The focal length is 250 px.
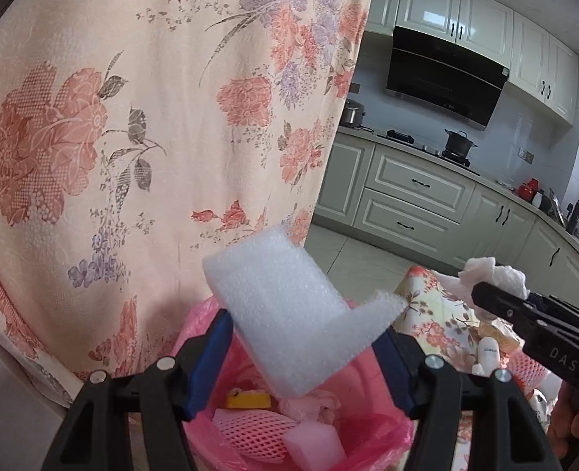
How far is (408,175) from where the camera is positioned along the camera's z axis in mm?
1537

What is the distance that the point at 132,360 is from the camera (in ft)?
0.620

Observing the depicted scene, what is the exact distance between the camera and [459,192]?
55.51 inches

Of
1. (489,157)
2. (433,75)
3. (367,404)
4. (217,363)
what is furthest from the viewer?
(489,157)

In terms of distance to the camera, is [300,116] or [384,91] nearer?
[300,116]

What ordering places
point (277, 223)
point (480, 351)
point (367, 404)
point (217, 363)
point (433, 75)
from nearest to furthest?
1. point (217, 363)
2. point (367, 404)
3. point (480, 351)
4. point (277, 223)
5. point (433, 75)

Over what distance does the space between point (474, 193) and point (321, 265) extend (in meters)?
1.162

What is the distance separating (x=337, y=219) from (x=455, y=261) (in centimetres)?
96.1

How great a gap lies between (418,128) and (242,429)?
7.373 ft

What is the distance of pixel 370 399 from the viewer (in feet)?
0.862

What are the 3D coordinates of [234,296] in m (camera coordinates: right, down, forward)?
(-0.026, 0.028, 0.115)

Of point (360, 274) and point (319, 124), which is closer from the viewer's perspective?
point (319, 124)

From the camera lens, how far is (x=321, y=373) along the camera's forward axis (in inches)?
3.55

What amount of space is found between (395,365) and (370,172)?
1.720 m

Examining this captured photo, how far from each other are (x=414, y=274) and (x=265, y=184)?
1.223 ft

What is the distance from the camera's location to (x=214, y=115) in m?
0.249

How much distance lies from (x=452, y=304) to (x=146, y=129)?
575 millimetres

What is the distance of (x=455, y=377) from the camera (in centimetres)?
5.8

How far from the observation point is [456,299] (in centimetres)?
44.9

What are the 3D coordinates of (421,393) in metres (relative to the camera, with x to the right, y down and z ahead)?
(0.040, 0.048, 0.059)

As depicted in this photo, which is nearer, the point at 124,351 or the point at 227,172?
the point at 124,351

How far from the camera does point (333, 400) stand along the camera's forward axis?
12.35 inches

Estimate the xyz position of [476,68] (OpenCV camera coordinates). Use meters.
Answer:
(1.351, -1.269, 1.170)
